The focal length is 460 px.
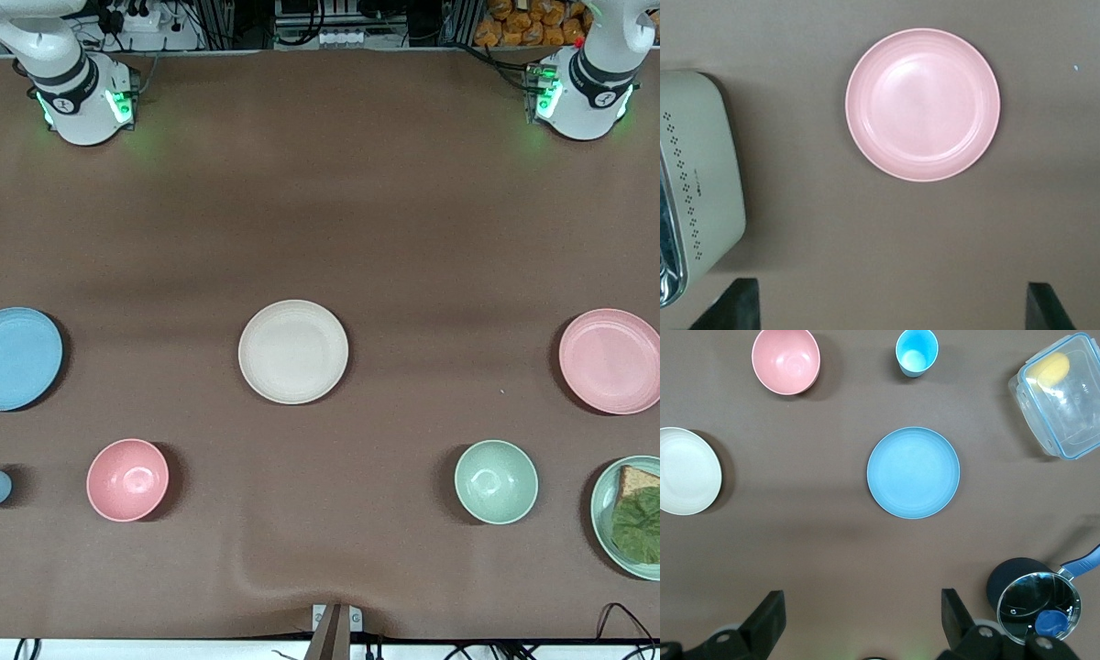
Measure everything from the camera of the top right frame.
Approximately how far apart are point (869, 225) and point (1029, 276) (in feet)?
0.77

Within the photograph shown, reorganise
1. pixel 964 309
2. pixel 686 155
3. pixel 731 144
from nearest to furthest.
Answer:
pixel 686 155 → pixel 731 144 → pixel 964 309

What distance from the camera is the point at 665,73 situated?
54.9cm

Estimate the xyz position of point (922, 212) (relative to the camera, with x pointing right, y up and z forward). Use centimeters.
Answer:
(6.0, -6.5, 63.1)

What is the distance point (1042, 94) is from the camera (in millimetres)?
570

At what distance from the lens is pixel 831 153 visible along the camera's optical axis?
2.061 feet

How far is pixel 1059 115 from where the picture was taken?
574mm

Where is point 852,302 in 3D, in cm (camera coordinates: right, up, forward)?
(-3.8, -19.9, 67.8)

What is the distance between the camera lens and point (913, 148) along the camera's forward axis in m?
0.61

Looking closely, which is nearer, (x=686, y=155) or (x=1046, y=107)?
(x=686, y=155)

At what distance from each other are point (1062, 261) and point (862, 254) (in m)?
0.28

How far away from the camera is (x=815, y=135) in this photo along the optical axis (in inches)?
24.58

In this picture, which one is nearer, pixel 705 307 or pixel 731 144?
pixel 731 144

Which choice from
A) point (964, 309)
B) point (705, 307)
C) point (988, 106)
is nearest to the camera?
point (988, 106)

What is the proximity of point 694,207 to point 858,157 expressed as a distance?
210 mm

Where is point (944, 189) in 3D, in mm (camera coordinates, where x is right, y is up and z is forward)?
(90, -34, 620)

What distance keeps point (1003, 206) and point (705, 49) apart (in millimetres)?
452

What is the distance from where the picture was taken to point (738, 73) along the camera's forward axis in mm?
615

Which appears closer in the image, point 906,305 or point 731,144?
point 731,144

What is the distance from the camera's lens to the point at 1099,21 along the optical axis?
1.764 ft

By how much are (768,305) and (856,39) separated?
408mm

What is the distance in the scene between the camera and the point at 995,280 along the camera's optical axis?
0.64 metres

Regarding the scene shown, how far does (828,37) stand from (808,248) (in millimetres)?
298
